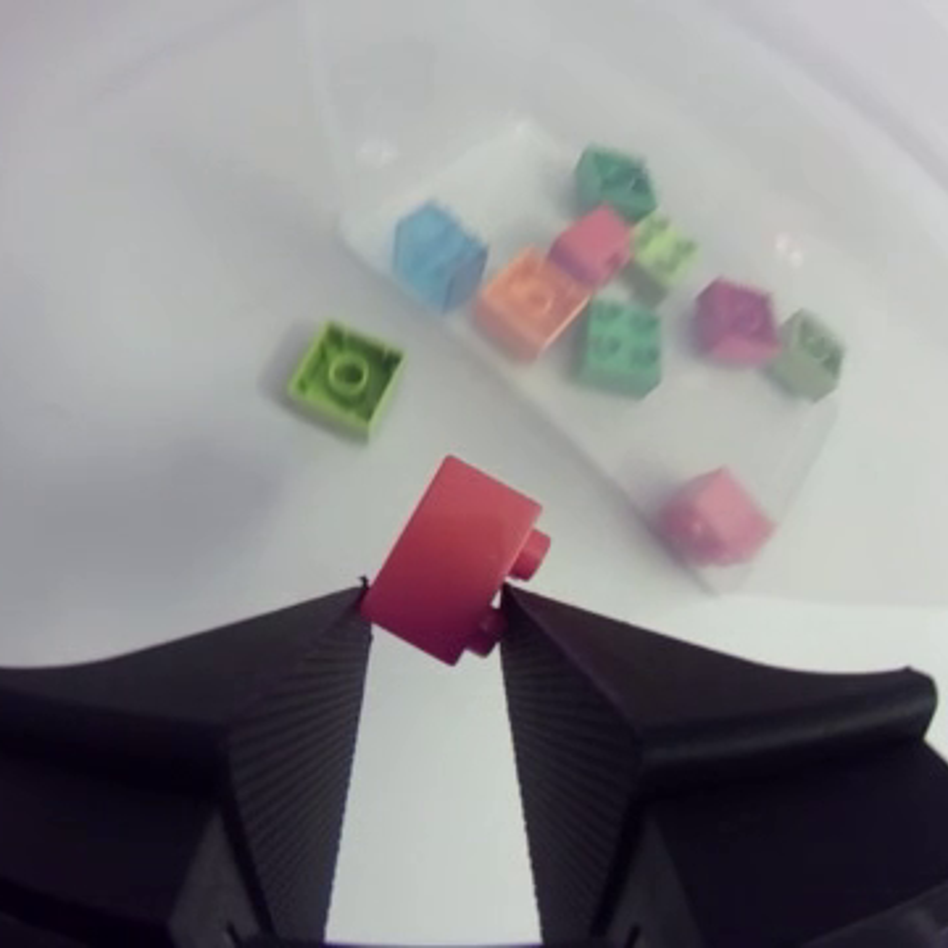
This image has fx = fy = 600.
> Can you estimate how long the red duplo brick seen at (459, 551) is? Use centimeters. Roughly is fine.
Along its longest axis, the red duplo brick seen at (459, 551) measures 3 centimeters.
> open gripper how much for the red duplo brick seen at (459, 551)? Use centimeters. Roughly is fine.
Measured across, the red duplo brick seen at (459, 551) comes to 2 centimeters.
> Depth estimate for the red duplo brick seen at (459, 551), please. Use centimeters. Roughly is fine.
The red duplo brick seen at (459, 551) is at a depth of 10 centimeters.
